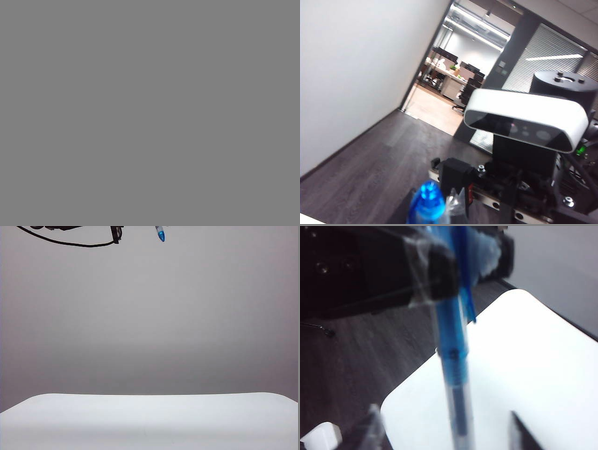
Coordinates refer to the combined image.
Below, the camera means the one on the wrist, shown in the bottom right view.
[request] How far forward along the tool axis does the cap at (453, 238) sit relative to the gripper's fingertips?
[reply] 2.0 cm
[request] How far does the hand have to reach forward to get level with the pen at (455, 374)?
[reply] 1.2 cm
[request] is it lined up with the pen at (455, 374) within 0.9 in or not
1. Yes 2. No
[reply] 1
